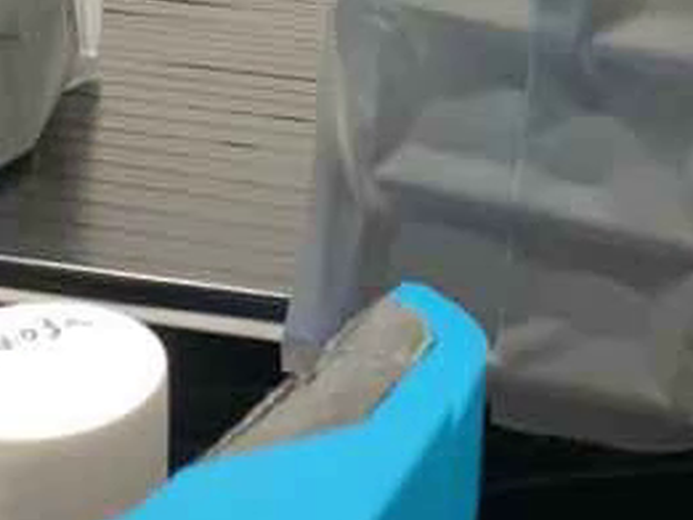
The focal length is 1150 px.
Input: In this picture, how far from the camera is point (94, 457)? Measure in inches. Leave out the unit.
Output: 7.0
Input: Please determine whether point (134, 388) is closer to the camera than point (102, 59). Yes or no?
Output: Yes
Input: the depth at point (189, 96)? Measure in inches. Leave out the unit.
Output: 16.6
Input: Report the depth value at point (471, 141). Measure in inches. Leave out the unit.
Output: 8.7
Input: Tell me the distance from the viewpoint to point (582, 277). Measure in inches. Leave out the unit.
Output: 8.9
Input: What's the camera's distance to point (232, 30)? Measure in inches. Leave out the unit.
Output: 20.1
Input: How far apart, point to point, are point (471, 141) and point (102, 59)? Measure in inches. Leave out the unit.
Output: 10.7
